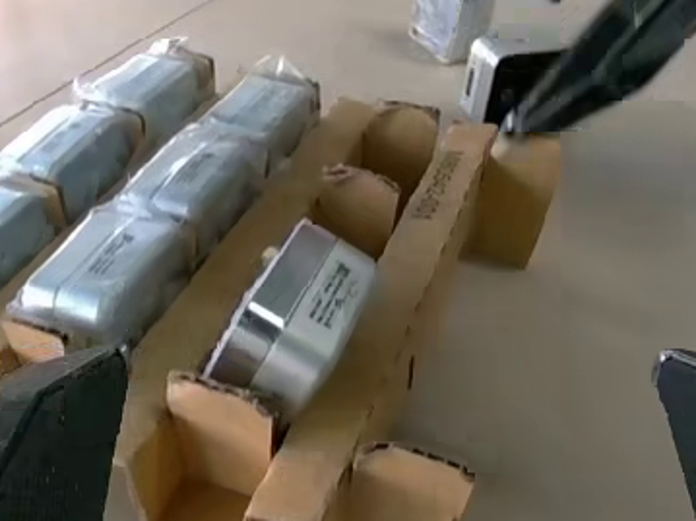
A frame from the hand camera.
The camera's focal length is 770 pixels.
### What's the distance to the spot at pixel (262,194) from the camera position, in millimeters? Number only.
240

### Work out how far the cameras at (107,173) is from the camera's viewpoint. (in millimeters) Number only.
242

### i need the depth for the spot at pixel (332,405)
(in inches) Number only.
6.8

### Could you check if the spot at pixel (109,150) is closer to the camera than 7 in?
no

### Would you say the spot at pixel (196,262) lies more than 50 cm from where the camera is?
no

